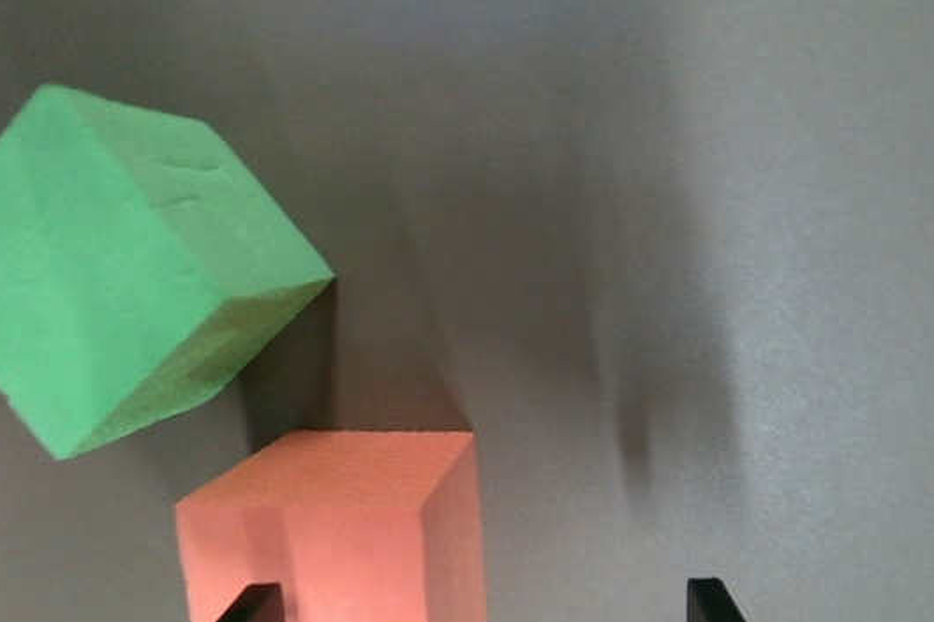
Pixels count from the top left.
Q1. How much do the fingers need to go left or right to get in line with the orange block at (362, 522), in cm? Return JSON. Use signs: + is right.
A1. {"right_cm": -2.6}

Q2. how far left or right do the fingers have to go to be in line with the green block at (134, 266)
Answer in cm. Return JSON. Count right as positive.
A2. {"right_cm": -7.4}

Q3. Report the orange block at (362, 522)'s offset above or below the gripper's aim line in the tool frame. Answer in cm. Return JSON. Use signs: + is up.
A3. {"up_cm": 2.2}

